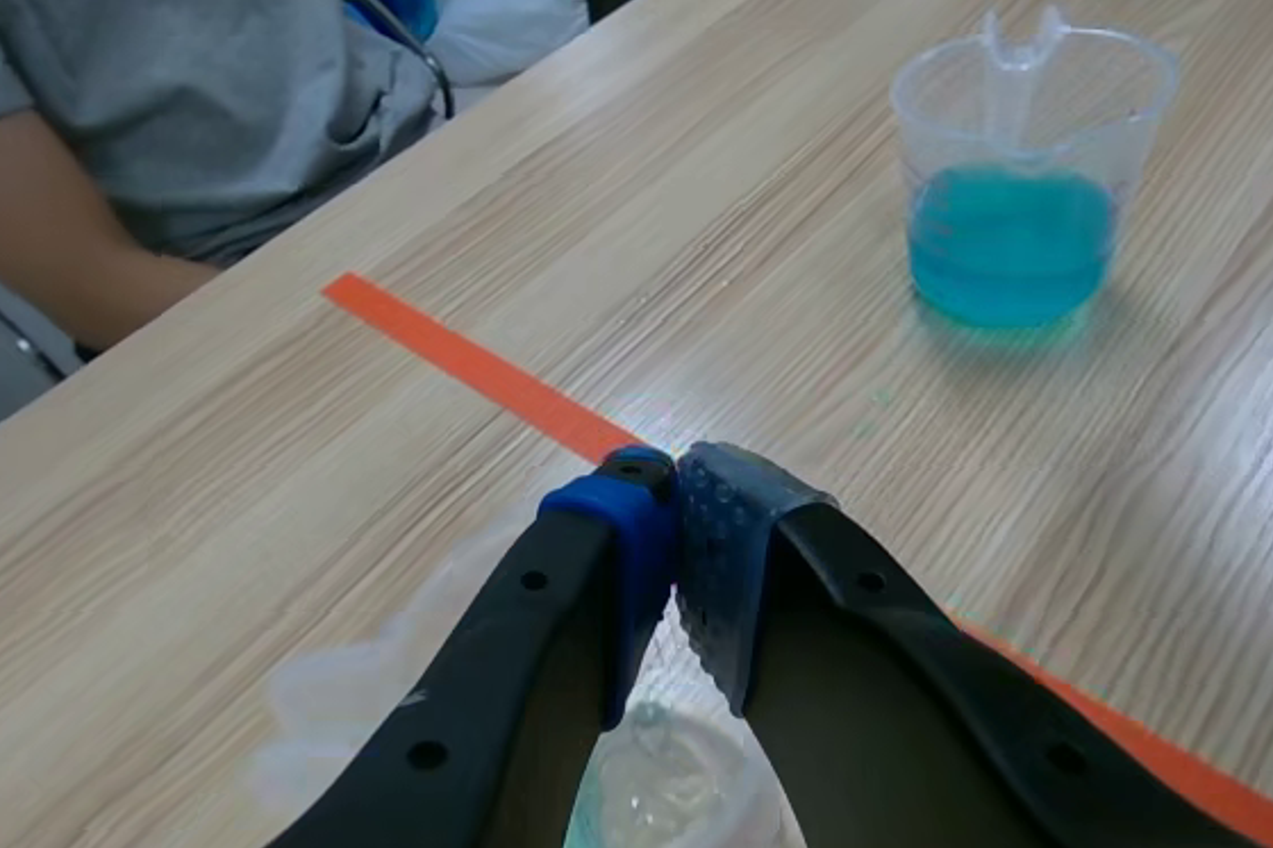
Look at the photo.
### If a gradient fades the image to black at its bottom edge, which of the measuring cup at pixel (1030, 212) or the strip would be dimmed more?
the strip

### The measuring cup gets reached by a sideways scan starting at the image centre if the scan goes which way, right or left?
right

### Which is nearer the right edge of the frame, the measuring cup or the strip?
the measuring cup

